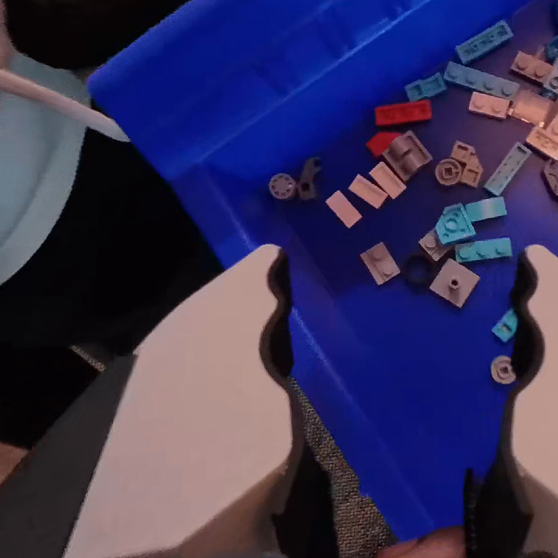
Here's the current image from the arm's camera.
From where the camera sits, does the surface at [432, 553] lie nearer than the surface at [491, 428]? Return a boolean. True
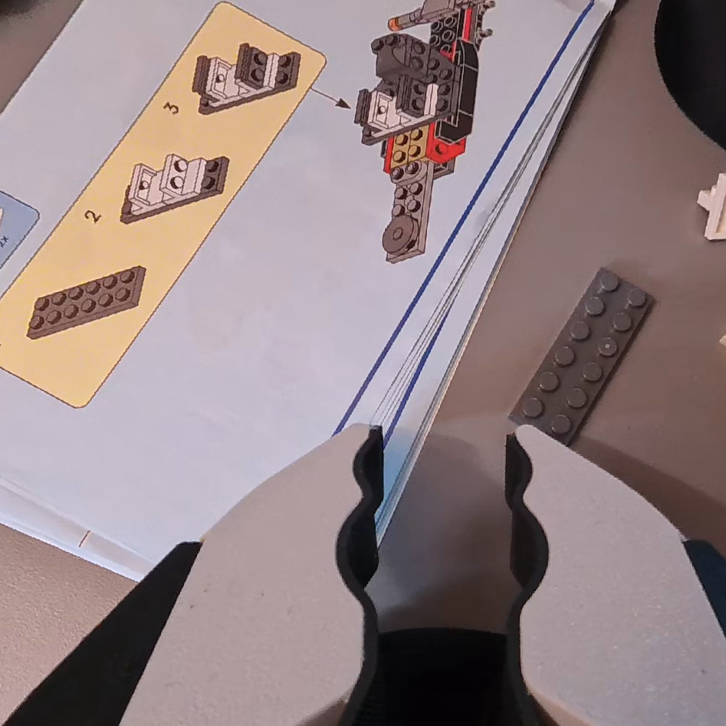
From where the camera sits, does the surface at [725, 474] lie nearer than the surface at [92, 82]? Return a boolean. True
